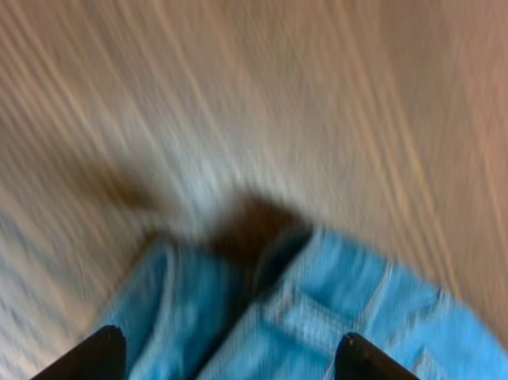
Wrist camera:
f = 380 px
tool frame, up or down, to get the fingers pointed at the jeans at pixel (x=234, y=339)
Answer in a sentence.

To aim directly at the jeans at pixel (x=234, y=339), the end effector must shift, in its own frame, down.

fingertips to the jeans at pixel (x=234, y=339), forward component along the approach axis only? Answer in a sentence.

Measured along the approach axis, the fingertips are short of the jeans at pixel (x=234, y=339) by 55 millimeters.

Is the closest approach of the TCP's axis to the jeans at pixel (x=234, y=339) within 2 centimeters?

No

